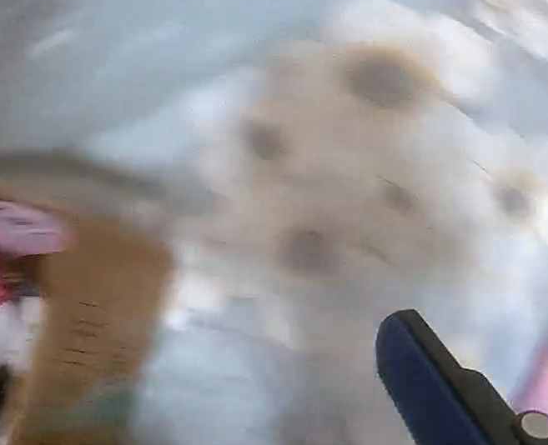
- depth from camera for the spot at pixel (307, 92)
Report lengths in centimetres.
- Around 28.7 centimetres.
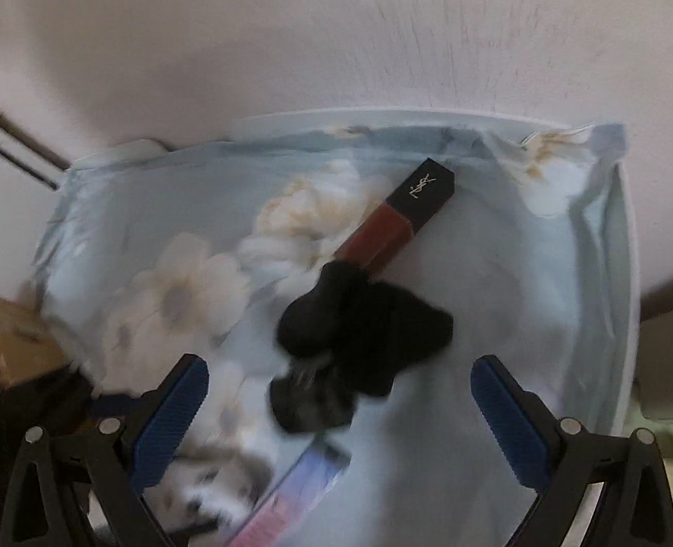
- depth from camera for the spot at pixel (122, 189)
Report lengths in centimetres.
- Around 31.1 centimetres.
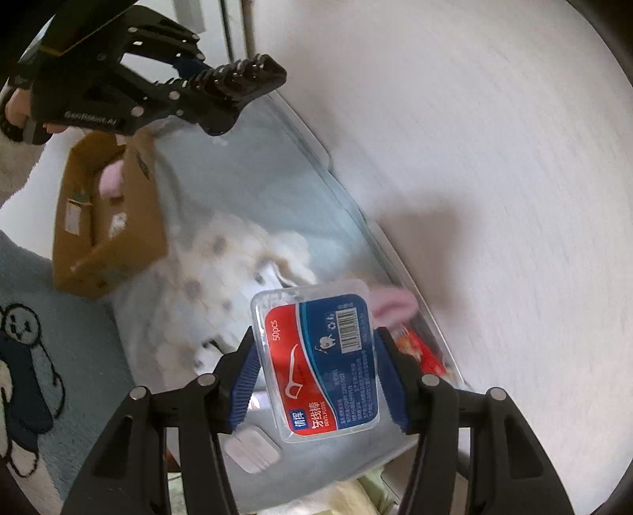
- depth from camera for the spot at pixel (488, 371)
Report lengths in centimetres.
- Around 19.4 centimetres.
